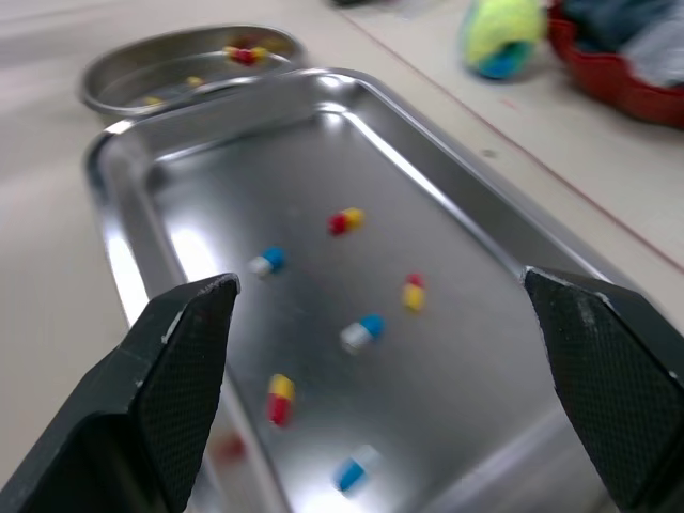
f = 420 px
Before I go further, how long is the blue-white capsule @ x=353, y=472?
It's about 20 mm long.

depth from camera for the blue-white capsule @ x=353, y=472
162 mm, roughly.

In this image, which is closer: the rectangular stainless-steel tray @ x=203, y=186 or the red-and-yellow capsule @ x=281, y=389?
Should be the red-and-yellow capsule.

